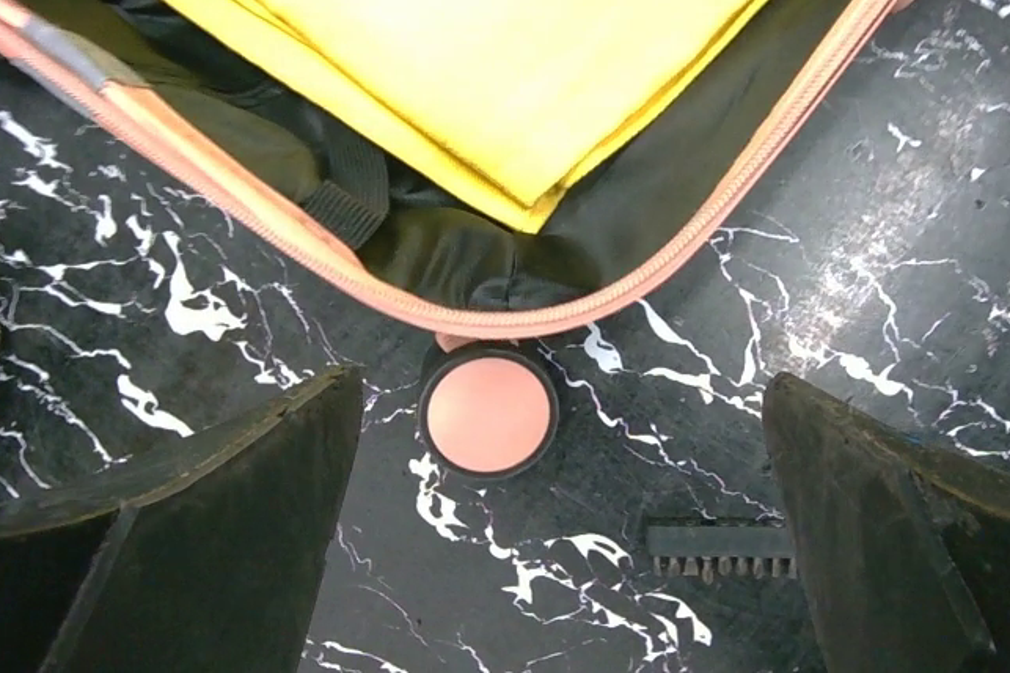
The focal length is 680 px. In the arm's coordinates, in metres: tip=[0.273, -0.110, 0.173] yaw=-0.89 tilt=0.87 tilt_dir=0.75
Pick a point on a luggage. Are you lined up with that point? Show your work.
Luggage: pixel (487, 280)
Where the gripper would land if lowered straight down: (591, 337)
Gap right in the picture ~ -0.031 m
Gap up in the picture ~ 0.024 m
Picture right, in the arm's axes = (cos(yaw), sin(yaw)) = (cos(-0.89), sin(-0.89)) = (0.629, -0.777)
Picture up, in the arm's axes = (-sin(yaw), cos(yaw)) = (0.777, 0.629)
Move = gap right * picture right + gap up * picture up = -0.031 * (0.629, -0.777) + 0.024 * (0.777, 0.629) = (-0.001, 0.039) m
Goal = tip + move = (0.273, -0.110) + (-0.001, 0.039) = (0.272, -0.071) m
Length of the move = sqrt((-0.001)**2 + 0.039**2) = 0.039 m
Lined up (within 0.02 m)? 0.039 >= 0.02, so no
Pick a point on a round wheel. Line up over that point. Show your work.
Round wheel: pixel (487, 412)
Where the gripper would land if lowered straight down: (591, 337)
Gap right in the picture ~ -0.037 m
Gap up in the picture ~ -0.025 m
Picture right, in the arm's axes = (cos(yaw), sin(yaw)) = (cos(-0.89), sin(-0.89)) = (0.629, -0.777)
Picture up, in the arm's axes = (-sin(yaw), cos(yaw)) = (0.777, 0.629)
Move = gap right * picture right + gap up * picture up = -0.037 * (0.629, -0.777) + (-0.025) * (0.777, 0.629) = (-0.043, 0.013) m
Goal = tip + move = (0.273, -0.110) + (-0.043, 0.013) = (0.230, -0.097) m
Length of the move = sqrt((-0.043)**2 + 0.013**2) = 0.045 m
Lined up before the move (within 0.02 m)? 0.045 >= 0.02, so no
